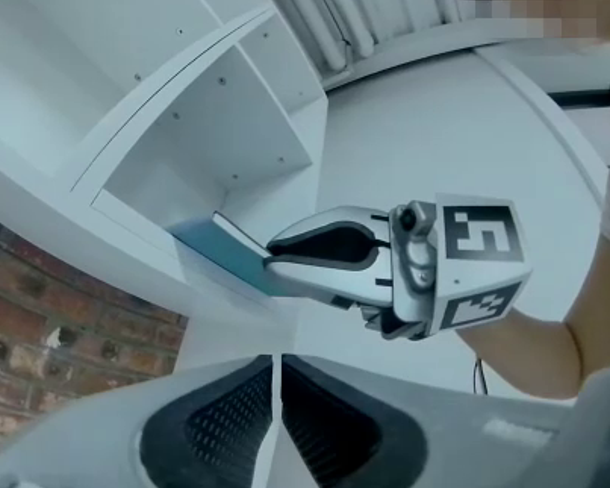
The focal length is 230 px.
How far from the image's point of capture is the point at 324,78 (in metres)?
1.092

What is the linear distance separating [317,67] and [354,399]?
1.406 meters

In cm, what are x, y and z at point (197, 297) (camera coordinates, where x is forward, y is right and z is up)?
(21.6, -11.0, -5.6)

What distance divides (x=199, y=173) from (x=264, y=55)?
0.373 meters

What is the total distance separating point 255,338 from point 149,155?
15.36 inches

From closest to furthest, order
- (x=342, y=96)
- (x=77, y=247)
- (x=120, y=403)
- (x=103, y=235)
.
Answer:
(x=120, y=403) < (x=103, y=235) < (x=77, y=247) < (x=342, y=96)

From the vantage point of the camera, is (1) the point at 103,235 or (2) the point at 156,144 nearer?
(1) the point at 103,235

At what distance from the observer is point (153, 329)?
39.6cm

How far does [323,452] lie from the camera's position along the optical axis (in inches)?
2.91

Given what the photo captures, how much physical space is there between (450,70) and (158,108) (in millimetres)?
1472

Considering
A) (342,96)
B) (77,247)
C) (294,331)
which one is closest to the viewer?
(77,247)

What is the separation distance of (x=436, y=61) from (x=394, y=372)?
1599mm

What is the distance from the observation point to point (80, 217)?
106 millimetres

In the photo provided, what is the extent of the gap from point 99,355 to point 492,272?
0.541 m

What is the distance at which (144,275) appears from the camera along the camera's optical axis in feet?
0.589

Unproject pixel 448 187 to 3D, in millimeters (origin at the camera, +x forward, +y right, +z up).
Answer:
(674, 467, 182)

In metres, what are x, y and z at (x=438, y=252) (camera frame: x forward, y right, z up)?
(0.143, 0.089, -0.005)

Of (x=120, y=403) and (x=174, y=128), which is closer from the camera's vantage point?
(x=120, y=403)

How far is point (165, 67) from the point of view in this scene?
0.163 metres

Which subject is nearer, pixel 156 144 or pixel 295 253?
pixel 295 253

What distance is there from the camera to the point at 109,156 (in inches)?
4.83

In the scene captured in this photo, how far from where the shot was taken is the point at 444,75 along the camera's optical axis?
96.1cm

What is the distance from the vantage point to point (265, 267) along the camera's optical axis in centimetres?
18.5
